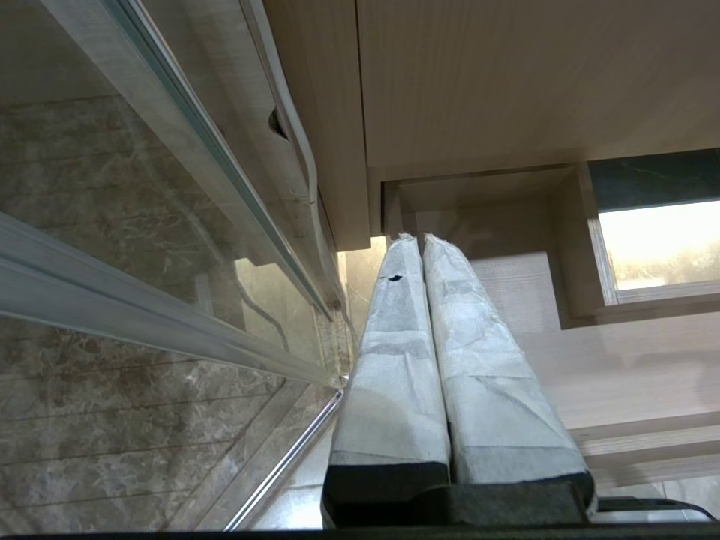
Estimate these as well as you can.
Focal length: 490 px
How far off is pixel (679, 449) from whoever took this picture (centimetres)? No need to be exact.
Approximately 53 cm
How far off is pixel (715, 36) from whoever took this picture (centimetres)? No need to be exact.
Approximately 37 cm
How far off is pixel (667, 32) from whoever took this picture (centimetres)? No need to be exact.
Approximately 36 cm
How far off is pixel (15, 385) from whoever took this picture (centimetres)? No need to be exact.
Approximately 95 cm
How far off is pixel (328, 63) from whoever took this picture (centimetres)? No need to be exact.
Approximately 36 cm
